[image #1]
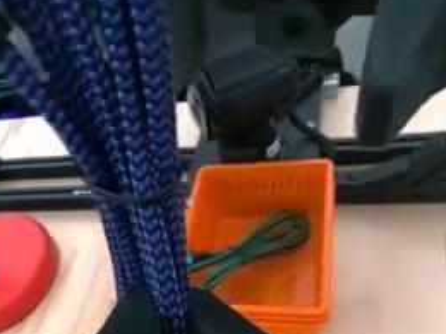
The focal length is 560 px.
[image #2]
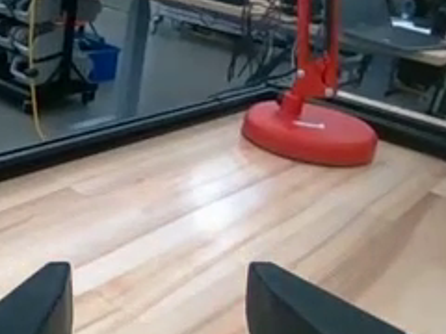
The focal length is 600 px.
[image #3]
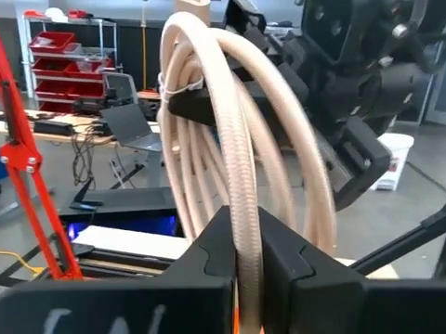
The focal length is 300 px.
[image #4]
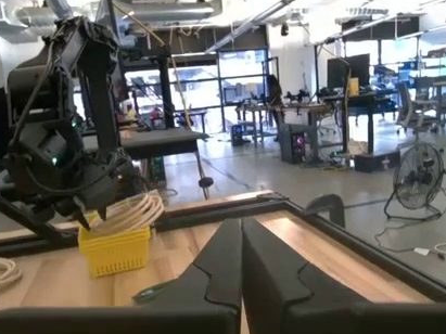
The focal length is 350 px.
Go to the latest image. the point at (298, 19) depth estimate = 209 inches
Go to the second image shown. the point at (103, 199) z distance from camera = 19 inches
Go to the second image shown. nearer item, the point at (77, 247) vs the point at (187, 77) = the point at (77, 247)
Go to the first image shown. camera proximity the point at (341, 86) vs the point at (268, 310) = the point at (268, 310)
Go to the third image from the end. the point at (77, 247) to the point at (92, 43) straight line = 128 inches
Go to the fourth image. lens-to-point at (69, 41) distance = 21 inches
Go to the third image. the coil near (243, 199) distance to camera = 3 inches
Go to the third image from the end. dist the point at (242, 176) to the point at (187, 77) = 140 inches
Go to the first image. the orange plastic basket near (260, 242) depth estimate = 19 inches
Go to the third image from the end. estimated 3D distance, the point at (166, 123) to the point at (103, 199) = 8 inches
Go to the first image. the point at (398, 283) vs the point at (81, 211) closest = the point at (398, 283)
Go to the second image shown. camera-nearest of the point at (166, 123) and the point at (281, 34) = the point at (166, 123)
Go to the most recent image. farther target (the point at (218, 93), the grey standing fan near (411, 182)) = the point at (218, 93)
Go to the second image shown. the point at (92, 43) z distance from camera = 137 inches
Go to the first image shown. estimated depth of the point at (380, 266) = 19 inches
